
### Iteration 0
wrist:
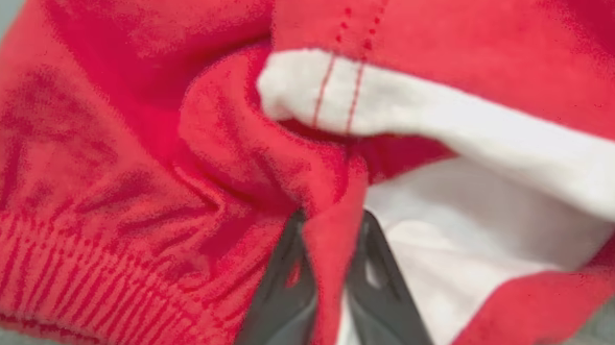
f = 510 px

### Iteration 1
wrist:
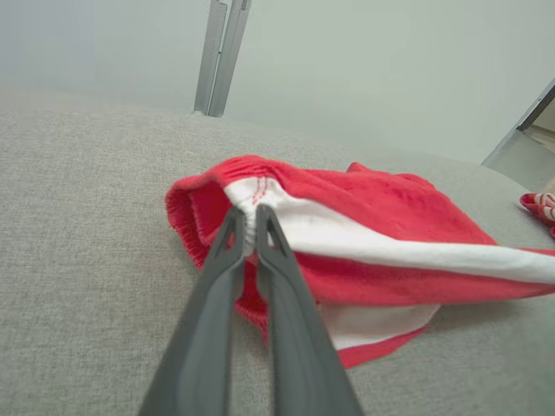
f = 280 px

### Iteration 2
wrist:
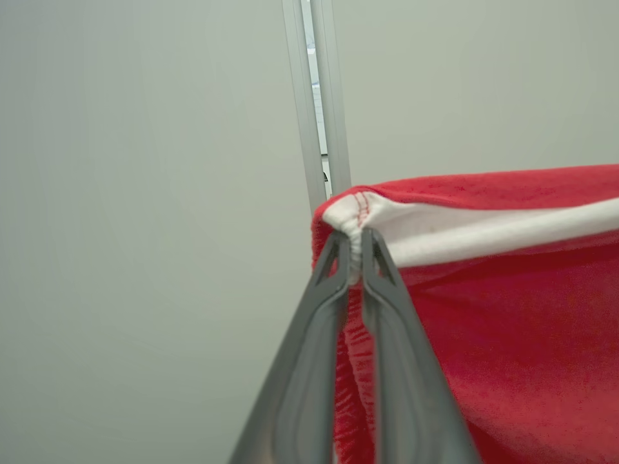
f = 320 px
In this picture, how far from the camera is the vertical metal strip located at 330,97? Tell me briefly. 52.4cm or so.
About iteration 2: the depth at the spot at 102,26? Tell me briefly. About 47.7cm from the camera.
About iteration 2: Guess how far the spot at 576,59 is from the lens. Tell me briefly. Looks like 52.3cm.
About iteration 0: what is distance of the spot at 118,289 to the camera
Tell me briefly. Approximately 10.2cm.
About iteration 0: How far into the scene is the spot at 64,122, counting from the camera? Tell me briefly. I'd estimate 10.6cm.
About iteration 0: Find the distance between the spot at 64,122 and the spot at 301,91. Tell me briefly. Straight line: 5.1cm.
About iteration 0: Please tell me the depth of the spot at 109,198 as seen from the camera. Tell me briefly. Depth: 10.7cm.
